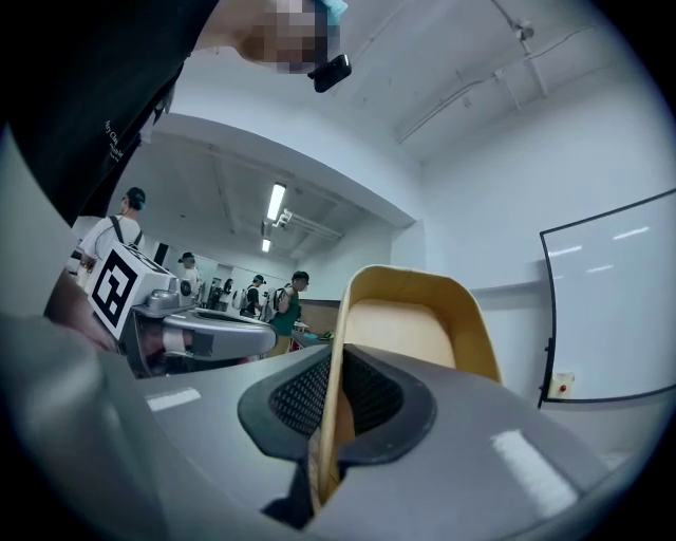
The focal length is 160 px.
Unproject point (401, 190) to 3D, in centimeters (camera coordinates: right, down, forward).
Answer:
(58.1, -71.6, 135.3)

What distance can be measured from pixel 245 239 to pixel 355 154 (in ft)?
17.334

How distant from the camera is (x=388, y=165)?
1335 mm

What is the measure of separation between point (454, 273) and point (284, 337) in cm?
189.1

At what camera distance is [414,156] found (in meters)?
1.594

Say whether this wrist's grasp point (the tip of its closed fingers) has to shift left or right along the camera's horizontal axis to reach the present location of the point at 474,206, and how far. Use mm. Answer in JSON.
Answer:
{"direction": "right", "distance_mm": 1121}

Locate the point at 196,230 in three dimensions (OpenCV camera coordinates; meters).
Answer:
(-4.911, -1.278, 4.418)

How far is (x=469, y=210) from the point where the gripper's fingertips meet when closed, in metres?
1.557

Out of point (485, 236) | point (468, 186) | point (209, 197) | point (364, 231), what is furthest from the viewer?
point (209, 197)

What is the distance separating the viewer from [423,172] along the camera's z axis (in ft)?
5.327

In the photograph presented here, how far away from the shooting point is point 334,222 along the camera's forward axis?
345.1 centimetres

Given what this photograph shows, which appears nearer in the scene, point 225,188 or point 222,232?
point 225,188

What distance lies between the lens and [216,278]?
4.622 m

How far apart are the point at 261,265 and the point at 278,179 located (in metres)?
3.617

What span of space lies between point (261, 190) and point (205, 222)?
3421 mm

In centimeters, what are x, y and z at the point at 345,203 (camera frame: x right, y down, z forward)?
(12.0, -114.7, 274.3)

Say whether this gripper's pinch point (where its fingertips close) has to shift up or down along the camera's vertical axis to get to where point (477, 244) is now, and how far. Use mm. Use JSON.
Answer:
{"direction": "up", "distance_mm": 228}

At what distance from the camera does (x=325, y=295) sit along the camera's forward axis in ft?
10.920

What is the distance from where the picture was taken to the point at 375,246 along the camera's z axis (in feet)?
7.411

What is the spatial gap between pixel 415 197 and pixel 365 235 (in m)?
1.187

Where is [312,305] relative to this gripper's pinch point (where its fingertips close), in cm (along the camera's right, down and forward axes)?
(-73.6, 99.2, 420.4)

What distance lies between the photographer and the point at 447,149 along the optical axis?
1.336 meters

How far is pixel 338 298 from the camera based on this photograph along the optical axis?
279.8 cm

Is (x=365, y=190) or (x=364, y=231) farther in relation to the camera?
(x=364, y=231)

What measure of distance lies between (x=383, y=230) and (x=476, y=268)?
4.534ft

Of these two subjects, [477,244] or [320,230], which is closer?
[477,244]

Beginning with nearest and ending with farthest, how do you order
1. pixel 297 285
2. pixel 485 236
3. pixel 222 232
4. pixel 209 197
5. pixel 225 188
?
pixel 485 236 < pixel 297 285 < pixel 225 188 < pixel 209 197 < pixel 222 232
